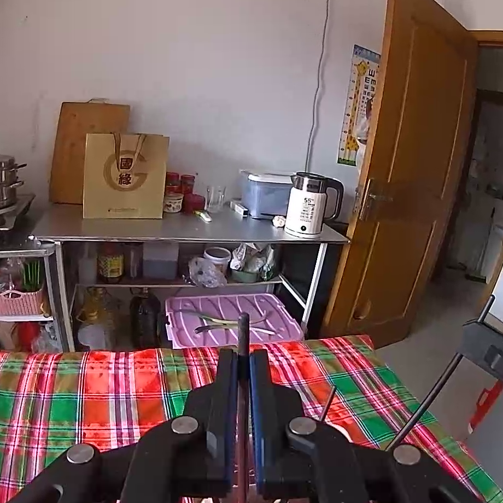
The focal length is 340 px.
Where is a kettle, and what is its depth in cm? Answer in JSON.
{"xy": [308, 198], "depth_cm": 121.9}
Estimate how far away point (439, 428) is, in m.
0.477
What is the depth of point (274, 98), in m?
1.437
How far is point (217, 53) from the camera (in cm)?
126.6
